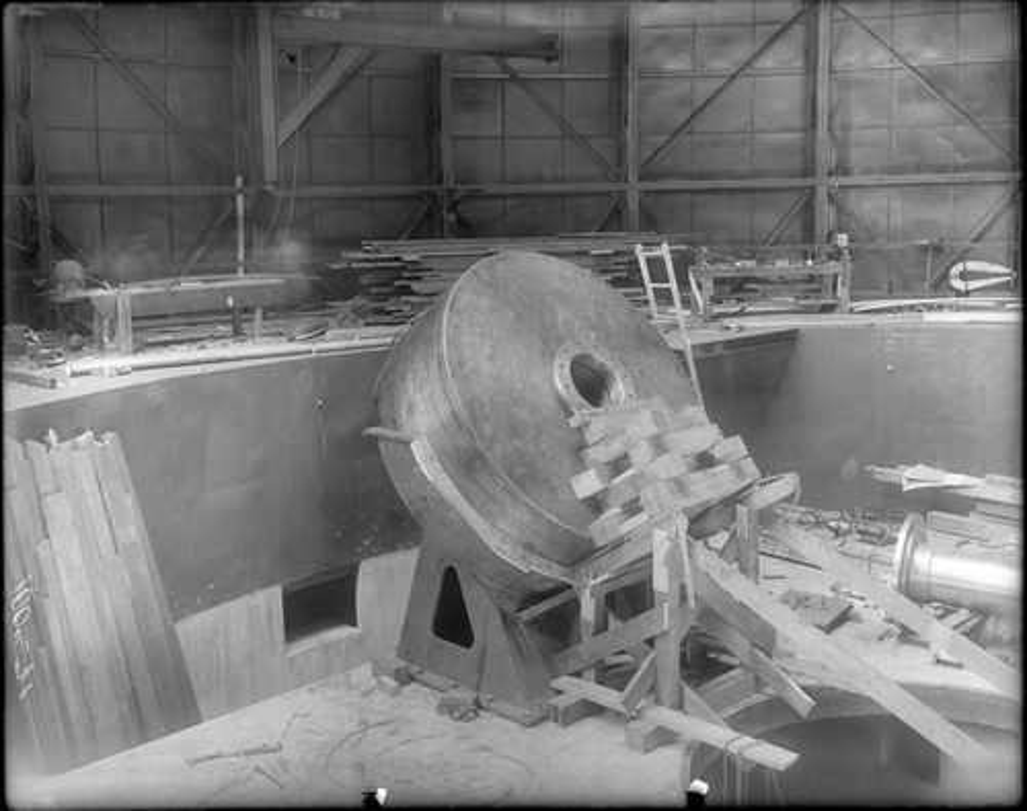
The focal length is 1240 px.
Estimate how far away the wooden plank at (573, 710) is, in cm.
664.8
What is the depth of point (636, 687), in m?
6.38
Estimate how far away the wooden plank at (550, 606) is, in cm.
679.7
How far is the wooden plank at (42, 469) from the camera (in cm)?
604.3
